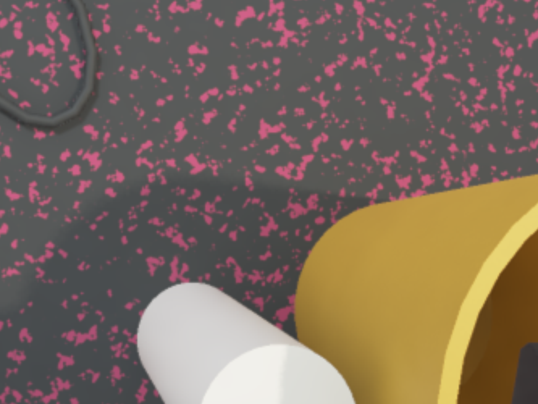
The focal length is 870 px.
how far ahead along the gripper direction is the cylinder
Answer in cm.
4.6 cm
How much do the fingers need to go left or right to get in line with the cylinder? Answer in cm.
right by 0.6 cm
